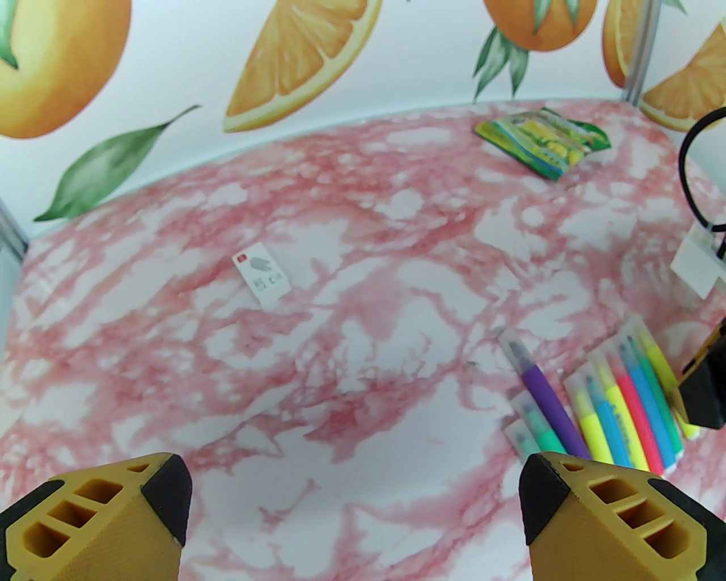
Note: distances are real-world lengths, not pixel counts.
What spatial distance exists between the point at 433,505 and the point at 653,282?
0.309m

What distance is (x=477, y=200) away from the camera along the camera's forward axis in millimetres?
371

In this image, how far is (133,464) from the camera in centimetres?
7.5

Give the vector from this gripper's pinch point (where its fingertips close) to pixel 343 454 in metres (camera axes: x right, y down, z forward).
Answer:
(-0.001, 0.062, 0.150)

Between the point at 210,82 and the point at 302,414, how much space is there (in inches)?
15.39

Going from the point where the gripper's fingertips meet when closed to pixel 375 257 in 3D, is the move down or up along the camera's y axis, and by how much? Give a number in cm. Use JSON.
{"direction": "up", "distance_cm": 7.6}

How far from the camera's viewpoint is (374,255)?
337 mm

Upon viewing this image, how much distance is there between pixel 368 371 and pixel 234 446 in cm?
11.2

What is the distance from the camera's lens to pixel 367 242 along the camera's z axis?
34.6 centimetres

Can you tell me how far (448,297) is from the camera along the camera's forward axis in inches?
12.07

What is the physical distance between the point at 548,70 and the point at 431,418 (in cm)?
59.7

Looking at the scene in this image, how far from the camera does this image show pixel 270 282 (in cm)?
30.8

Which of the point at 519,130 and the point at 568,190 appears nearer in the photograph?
the point at 568,190

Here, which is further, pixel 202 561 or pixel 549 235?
pixel 549 235

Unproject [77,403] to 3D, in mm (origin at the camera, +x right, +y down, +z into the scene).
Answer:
(-248, 100, 266)

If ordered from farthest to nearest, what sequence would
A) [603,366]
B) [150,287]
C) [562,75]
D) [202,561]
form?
[562,75]
[150,287]
[603,366]
[202,561]

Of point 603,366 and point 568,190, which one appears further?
point 568,190

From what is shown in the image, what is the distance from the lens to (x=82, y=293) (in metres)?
0.338

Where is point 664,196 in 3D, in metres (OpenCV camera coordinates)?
(0.429, -0.132, 0.373)

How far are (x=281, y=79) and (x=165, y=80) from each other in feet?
0.484

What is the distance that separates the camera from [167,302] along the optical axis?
1.059 feet

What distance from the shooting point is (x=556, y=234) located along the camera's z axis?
1.114 feet

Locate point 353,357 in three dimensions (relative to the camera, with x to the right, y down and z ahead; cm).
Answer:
(0.1, 4.8, 28.3)

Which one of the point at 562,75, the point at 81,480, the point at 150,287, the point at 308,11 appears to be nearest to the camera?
the point at 81,480

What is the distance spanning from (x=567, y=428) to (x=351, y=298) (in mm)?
196

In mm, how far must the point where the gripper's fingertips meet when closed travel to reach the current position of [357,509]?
158

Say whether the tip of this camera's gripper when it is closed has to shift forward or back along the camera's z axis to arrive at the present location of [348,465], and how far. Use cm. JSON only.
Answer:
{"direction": "forward", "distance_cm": 14.5}
